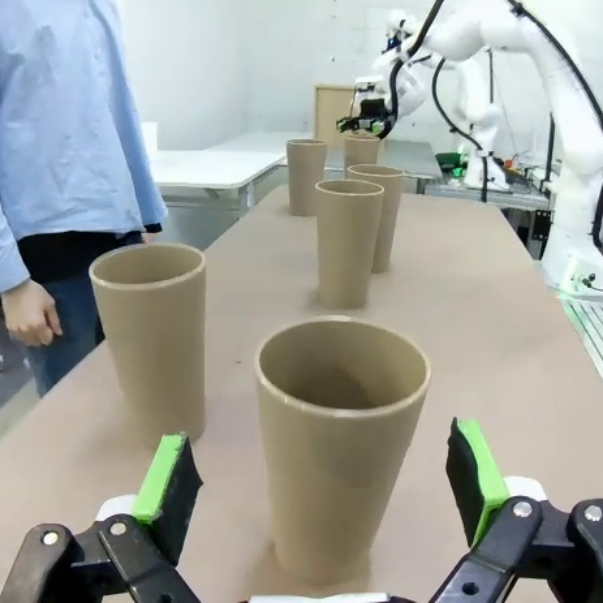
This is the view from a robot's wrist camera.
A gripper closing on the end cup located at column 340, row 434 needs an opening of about 7 cm.
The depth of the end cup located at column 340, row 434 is 19 cm.
